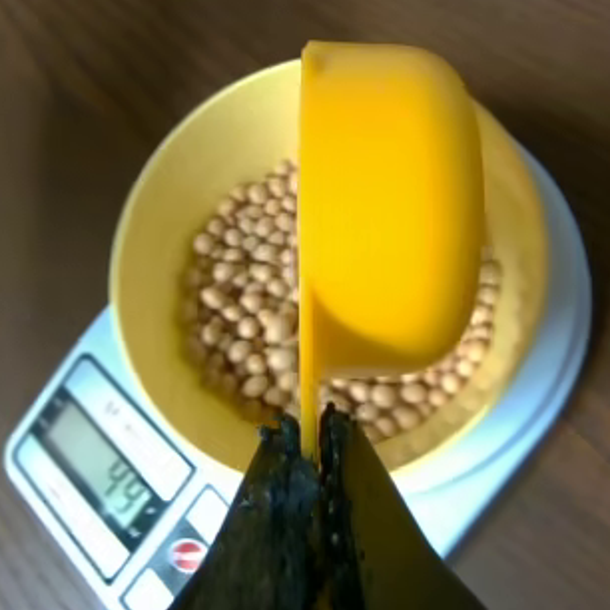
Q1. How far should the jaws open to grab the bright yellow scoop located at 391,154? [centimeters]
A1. Around 2.9 cm.

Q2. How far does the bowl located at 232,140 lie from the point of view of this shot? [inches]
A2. Around 8.1 in.

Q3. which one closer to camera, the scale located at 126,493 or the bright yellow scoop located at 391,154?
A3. The bright yellow scoop.

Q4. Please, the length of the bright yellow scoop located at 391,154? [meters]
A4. Around 0.056 m.

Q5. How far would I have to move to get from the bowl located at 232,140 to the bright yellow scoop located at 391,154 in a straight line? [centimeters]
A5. Around 11.3 cm.

